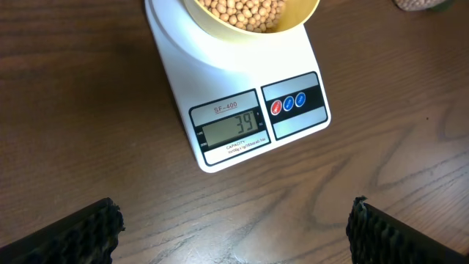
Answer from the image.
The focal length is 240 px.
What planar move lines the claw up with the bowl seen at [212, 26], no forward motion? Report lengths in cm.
1.6 cm to the left / 6.6 cm up
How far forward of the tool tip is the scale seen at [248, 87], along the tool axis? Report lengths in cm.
~15.0 cm
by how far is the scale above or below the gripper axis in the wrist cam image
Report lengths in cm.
1.1 cm up
